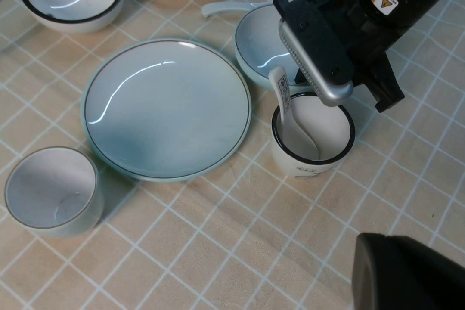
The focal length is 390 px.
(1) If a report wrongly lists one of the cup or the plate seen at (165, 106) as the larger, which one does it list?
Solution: the cup
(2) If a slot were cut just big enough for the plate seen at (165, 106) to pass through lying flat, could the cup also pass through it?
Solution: yes
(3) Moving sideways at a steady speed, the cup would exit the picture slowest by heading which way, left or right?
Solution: right
